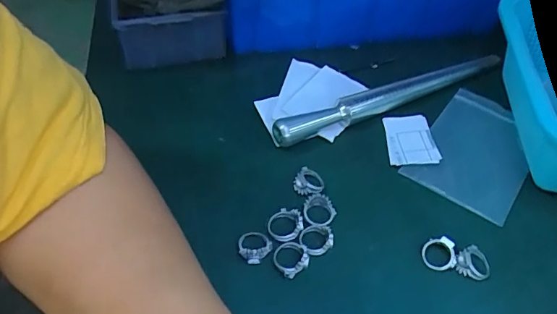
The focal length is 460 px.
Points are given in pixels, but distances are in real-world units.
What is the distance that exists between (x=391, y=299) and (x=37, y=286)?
0.20m

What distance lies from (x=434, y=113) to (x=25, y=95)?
0.30m

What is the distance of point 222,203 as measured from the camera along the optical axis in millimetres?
339

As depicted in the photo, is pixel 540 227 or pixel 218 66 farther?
pixel 218 66

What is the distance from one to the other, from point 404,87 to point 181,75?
21.0 cm

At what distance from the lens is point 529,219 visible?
0.32 metres

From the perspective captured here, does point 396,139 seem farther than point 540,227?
Yes

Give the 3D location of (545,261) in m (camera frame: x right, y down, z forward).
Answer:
(0.174, 0.068, 0.299)

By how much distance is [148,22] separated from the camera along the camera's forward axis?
40.7 centimetres

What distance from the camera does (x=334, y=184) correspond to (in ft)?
1.11

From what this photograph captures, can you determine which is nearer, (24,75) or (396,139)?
(24,75)

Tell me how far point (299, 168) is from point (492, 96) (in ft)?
0.67

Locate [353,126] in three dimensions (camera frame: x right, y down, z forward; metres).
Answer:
(0.062, -0.025, 0.377)

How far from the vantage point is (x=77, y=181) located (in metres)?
0.23

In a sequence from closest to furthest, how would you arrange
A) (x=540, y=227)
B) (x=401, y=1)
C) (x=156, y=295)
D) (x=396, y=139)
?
1. (x=156, y=295)
2. (x=540, y=227)
3. (x=396, y=139)
4. (x=401, y=1)

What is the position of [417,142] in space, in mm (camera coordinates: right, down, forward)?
(110, -11, 363)

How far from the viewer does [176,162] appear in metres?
0.36

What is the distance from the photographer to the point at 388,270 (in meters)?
0.30

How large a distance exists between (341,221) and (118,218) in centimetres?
15.1

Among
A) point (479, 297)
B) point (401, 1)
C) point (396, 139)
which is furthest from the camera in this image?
point (401, 1)

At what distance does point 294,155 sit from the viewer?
1.170ft

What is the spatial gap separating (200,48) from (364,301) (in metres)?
0.29

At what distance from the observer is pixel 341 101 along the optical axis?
1.215 feet
